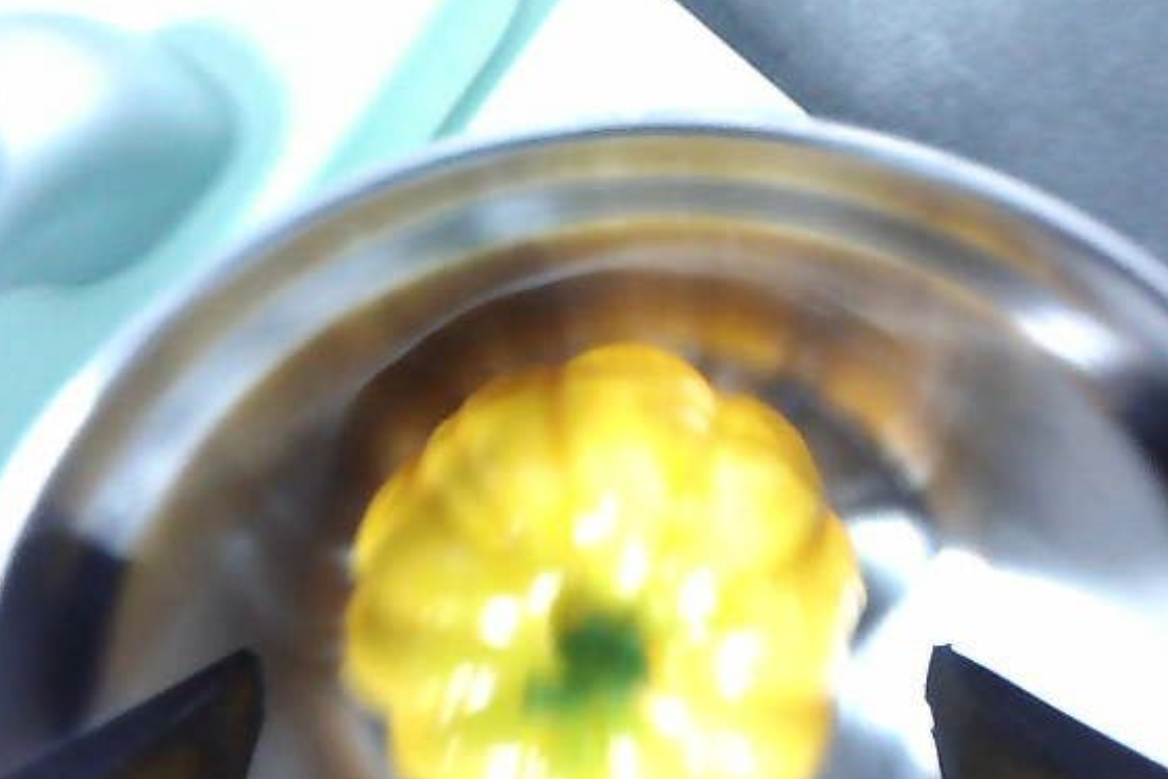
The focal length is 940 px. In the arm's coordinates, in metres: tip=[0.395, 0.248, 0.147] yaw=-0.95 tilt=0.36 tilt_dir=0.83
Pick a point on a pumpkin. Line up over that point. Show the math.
Pumpkin: pixel (608, 609)
Going straight down, the gripper lands at: (603, 667)
Error right in the picture: about 0.001 m
Error up in the picture: about 0.008 m
Picture right, in the arm's axes = (cos(yaw), sin(yaw)) = (cos(-0.95), sin(-0.95)) = (0.582, -0.813)
Picture up, in the arm's axes = (-sin(yaw), cos(yaw)) = (0.813, 0.582)
Move = error right * picture right + error up * picture up = 0.001 * (0.582, -0.813) + 0.008 * (0.813, 0.582) = (0.007, 0.004) m
New position = tip + move = (0.395, 0.248) + (0.007, 0.004) = (0.402, 0.252) m
Distance to move = sqrt(0.007^2 + 0.004^2) = 0.008 m
Already lined up (within 0.02 m)? 0.008 < 0.02, so yes
